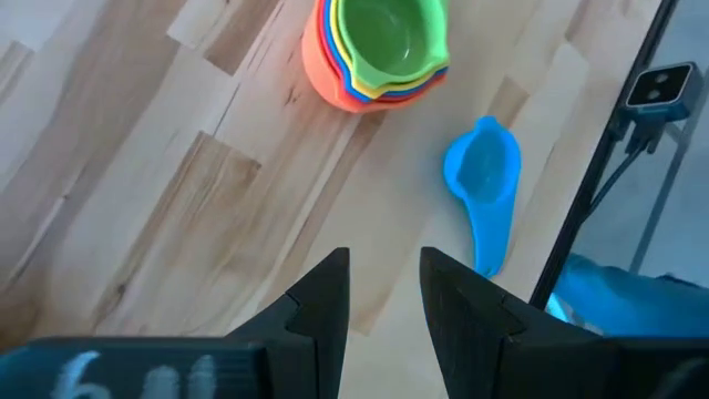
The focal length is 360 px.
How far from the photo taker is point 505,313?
0.218 ft

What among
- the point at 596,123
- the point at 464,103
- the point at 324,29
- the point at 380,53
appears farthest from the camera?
the point at 596,123

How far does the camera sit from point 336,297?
74 mm

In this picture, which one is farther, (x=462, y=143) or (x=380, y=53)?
(x=462, y=143)

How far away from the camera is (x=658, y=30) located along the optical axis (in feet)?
1.24

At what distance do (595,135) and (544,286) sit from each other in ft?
0.52

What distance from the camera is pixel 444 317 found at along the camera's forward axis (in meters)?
0.09

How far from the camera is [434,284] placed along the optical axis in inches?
3.60

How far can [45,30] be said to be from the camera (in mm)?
194

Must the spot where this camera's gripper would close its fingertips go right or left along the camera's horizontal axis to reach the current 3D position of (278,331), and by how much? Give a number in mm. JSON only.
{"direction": "left", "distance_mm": 23}

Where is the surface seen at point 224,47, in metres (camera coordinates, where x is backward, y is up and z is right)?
(-0.227, 0.099, -0.084)

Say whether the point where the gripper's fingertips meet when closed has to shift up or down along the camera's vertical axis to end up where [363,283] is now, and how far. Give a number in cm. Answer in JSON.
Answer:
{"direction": "down", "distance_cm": 4.2}

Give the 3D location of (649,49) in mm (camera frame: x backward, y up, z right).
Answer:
(-374, 161, 309)

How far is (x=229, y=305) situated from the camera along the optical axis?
0.24 meters

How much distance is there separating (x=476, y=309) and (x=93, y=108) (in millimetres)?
233

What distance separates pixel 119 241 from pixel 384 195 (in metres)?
0.18

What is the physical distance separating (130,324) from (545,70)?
384mm

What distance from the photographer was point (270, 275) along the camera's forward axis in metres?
0.25

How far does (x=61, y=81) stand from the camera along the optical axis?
0.20m

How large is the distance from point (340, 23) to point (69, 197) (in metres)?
0.18

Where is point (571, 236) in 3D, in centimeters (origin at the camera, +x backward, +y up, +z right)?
(-34.9, -3.3, 21.0)

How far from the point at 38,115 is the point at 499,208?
1.004ft

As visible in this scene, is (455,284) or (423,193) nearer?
(455,284)

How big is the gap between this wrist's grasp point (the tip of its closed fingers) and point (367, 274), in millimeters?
169

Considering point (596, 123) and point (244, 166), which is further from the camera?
point (596, 123)

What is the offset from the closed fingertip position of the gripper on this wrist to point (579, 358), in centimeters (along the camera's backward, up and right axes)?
(6.7, 0.0, 1.7)

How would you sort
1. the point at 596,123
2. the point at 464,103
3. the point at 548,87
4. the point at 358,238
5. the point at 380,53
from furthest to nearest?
1. the point at 596,123
2. the point at 548,87
3. the point at 464,103
4. the point at 358,238
5. the point at 380,53
